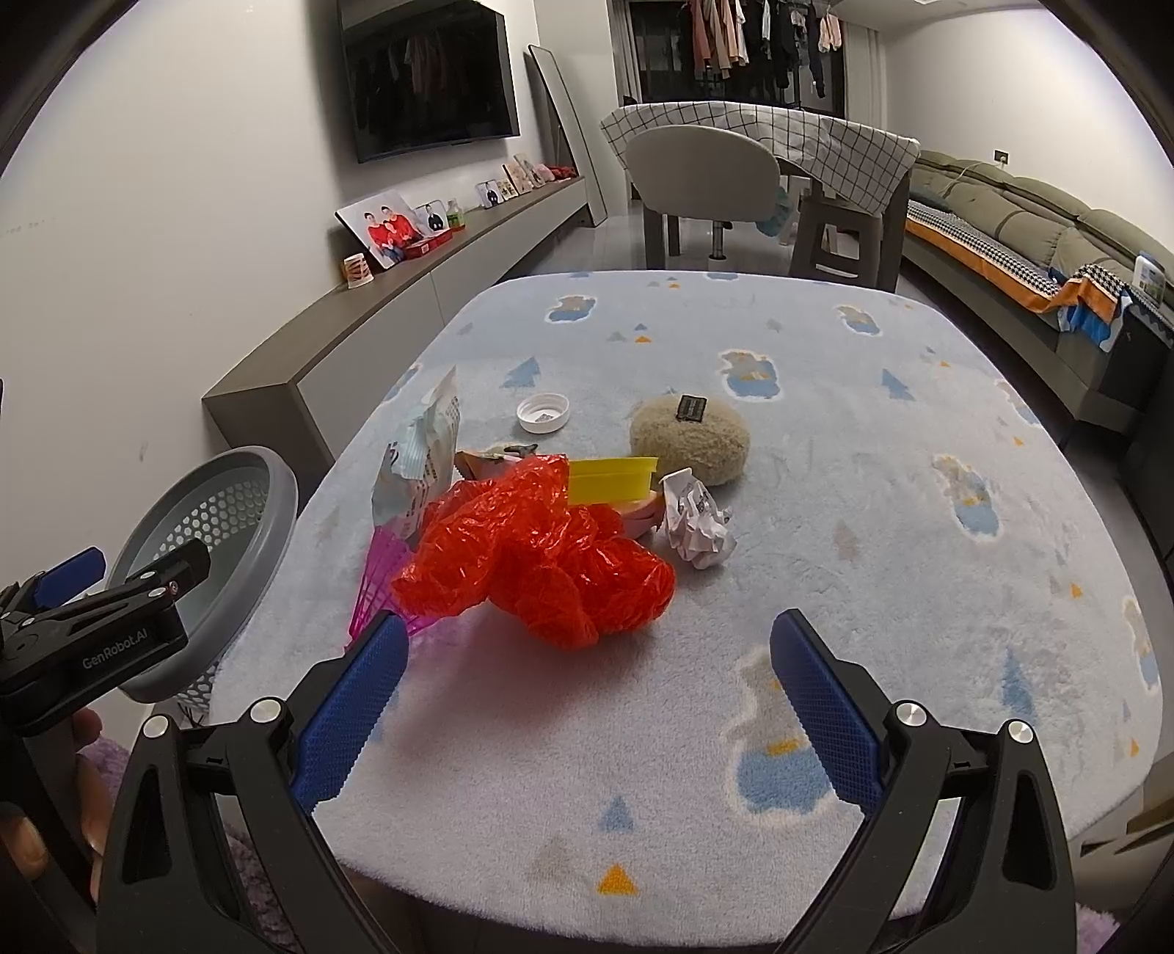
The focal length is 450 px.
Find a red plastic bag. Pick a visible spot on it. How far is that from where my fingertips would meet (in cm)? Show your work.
Where the fingertips would meet: pixel (593, 626), depth ≈ 12.9 cm
Red plastic bag: pixel (507, 541), depth ≈ 15.6 cm
Forward = object depth - fingertip depth = 15.6 - 12.9 = 2.7 cm
Right of the fingertips ≈ -3.0 cm
Down from the fingertips ≈ -2.2 cm
Straight-line distance = √(forward² + right² + down²) = √(2.7² + (-3.0)² + (-2.2)²) = 4.6 cm
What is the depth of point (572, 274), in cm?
59.2
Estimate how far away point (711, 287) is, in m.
0.520
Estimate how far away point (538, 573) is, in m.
0.161
